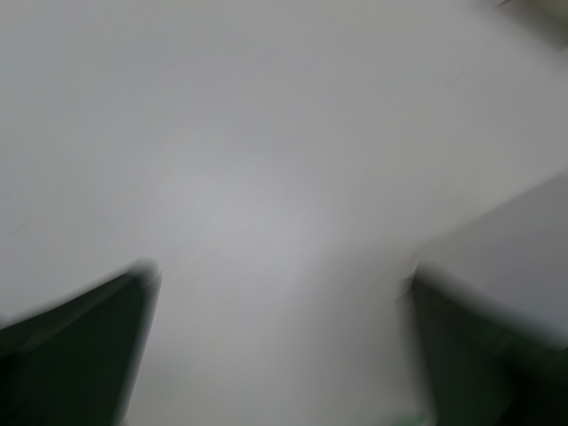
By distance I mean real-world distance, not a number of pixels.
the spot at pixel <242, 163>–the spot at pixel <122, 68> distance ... 14.9 cm.
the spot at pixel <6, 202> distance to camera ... 39.9 cm.
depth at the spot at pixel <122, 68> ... 45.9 cm.
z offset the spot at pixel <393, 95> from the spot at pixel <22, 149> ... 14.0 cm.
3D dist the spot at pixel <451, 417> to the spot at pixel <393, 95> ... 49.5 cm.
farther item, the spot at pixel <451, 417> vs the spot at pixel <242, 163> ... The spot at pixel <242, 163>.
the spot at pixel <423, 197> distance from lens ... 53.2 cm.
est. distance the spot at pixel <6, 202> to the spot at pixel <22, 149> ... 5.0 cm.
